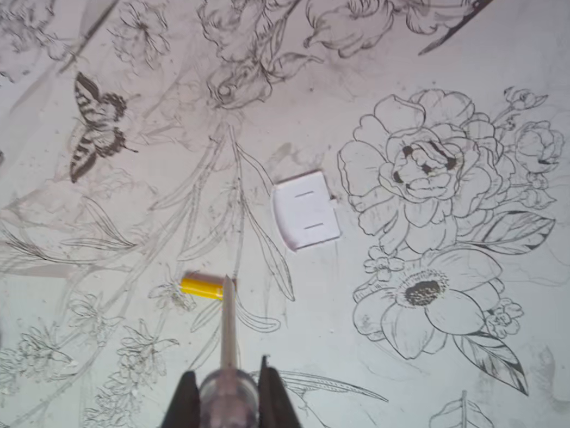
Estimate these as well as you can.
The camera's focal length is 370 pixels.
Judging from the image, how far is the small white cover located at (307,216) from the spot at pixel (86,287)?
[1] 3.7 inches
[2] 7.6 inches
Answer: [2]
From the camera, how far is the spot at pixel (187,117)?
[1] 15.9 inches
[2] 31.3 inches
[3] 22.3 inches
[4] 11.4 inches
Answer: [4]
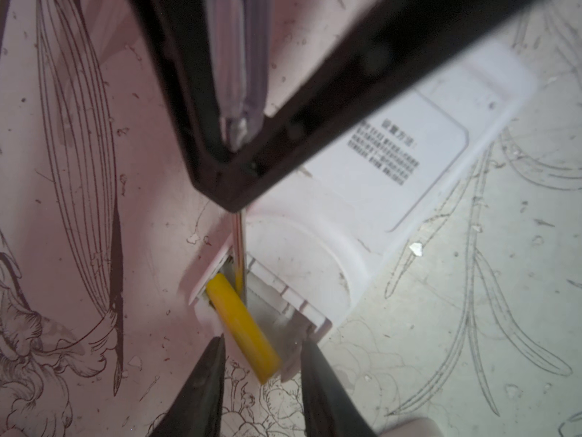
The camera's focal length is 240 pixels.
Judging from the image, how far is the spot at pixel (495,221) from the white plastic remote control located at (361,211)?
[1] 0.3 inches
[2] 2.4 inches
[3] 0.5 inches
[4] 1.1 inches
Answer: [2]
From the camera, how far is the white plastic remote control located at (361,211)?
[1] 7.3 inches
[2] 13.9 inches
[3] 3.9 inches
Answer: [3]
